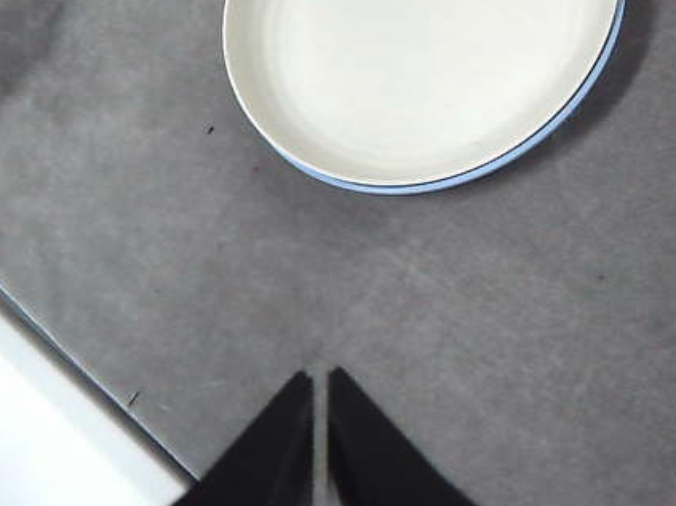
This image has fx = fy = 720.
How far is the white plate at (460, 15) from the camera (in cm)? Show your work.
Actual size ≈ 20.4 cm
Edge pixels: (226, 15), (619, 15)
Size in the image = 619 - 226 = 393 px
Depth = focal length × actual size / size in the image = 720 × 20.4 / 393 = 37.4 cm
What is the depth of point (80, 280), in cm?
42.4
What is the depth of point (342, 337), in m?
0.353
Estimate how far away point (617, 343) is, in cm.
30.6
